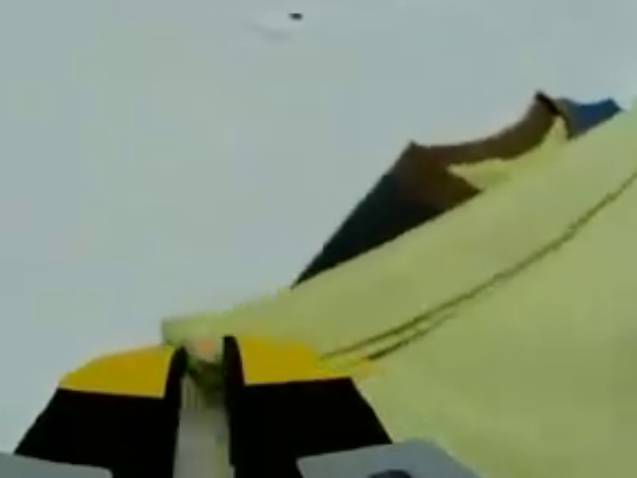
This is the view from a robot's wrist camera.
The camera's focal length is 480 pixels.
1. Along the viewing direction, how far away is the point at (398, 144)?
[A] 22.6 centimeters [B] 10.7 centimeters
[A] 22.6 centimeters
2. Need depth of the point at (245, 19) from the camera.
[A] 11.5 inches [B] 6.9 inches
[A] 11.5 inches
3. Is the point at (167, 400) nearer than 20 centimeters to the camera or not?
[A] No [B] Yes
[B] Yes
